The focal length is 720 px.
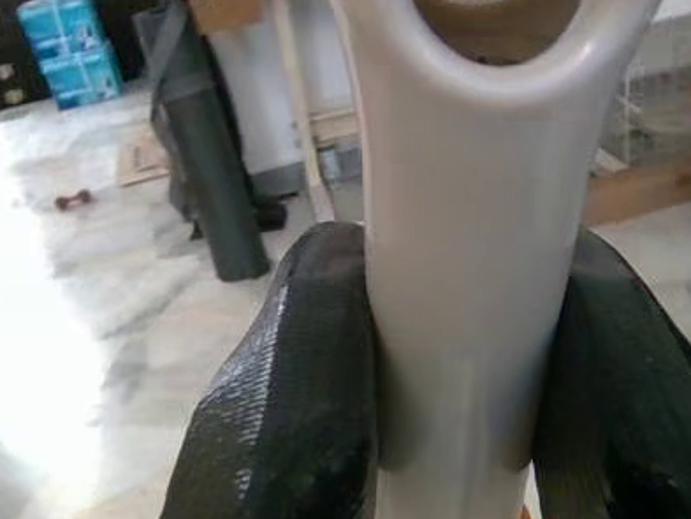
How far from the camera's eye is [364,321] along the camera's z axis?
7.0cm

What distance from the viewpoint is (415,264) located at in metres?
0.066

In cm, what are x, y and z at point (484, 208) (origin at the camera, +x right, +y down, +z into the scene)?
(1.2, -0.4, 6.0)

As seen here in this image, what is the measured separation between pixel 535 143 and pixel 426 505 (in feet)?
0.162

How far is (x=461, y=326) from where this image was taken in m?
0.068

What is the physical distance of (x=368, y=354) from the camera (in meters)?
0.068

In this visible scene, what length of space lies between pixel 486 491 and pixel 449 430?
13 millimetres

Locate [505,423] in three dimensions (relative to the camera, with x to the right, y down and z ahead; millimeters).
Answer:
(18, 18, 78)

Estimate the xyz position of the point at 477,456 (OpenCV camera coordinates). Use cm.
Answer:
(1.5, 2.2, 8.0)

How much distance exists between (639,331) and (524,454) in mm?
26

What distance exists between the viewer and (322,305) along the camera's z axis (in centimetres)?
6.9

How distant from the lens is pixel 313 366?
0.063 m

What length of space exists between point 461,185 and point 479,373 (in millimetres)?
22

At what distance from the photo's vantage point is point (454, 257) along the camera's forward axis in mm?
63

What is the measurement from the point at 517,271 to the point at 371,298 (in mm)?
16

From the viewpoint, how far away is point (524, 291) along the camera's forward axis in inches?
2.60

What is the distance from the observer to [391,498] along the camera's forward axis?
0.090 m
